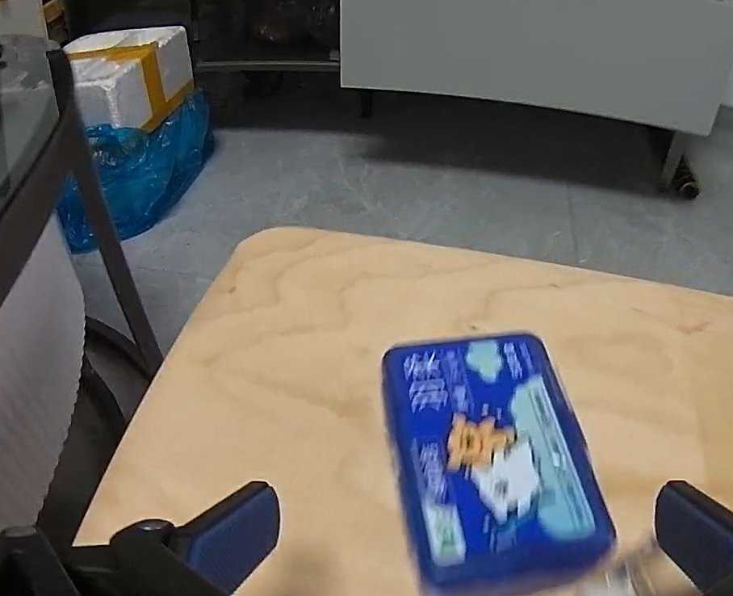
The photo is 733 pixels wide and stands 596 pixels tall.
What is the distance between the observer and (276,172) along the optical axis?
3.560ft

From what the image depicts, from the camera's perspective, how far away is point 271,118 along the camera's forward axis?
1233mm

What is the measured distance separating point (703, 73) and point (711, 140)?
531 mm

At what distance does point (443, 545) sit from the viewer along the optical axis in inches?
6.18

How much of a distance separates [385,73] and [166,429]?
2.596 ft

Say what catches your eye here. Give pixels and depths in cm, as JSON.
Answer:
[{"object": "blue box", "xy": [496, 462], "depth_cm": 17.3}]

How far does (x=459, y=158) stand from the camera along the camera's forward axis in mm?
1109

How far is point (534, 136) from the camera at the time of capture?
1.177 metres

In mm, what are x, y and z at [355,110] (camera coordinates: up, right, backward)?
(397, -32, -1247)

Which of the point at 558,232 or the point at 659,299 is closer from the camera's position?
the point at 659,299

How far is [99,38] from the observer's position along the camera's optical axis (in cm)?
94.9

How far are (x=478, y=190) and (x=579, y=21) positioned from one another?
0.352 meters

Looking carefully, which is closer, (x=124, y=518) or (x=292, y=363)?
(x=124, y=518)

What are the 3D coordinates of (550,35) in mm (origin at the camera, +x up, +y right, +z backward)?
(392, 254, -801)

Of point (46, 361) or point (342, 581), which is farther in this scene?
point (46, 361)

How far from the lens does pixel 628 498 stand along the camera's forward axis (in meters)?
0.195

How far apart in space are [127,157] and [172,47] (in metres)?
0.222

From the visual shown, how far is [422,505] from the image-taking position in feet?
0.550
